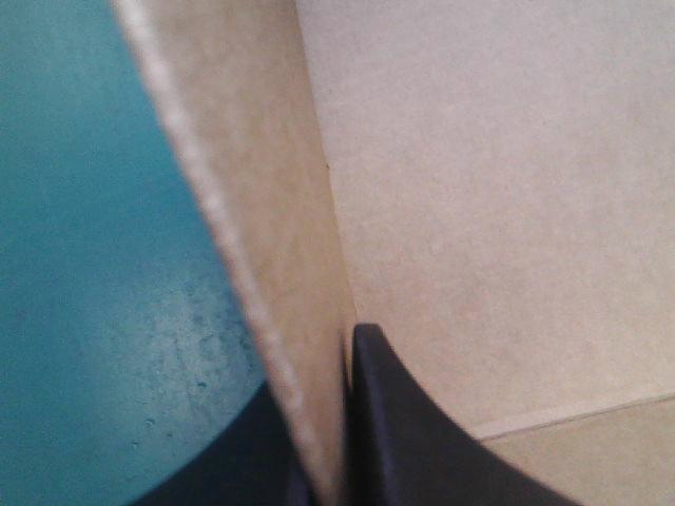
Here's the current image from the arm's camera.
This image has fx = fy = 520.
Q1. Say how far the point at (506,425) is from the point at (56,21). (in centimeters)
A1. roughly 26.3 centimetres

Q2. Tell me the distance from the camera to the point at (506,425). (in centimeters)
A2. roughly 21.7 centimetres

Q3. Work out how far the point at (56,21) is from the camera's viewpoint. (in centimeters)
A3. roughly 23.7 centimetres

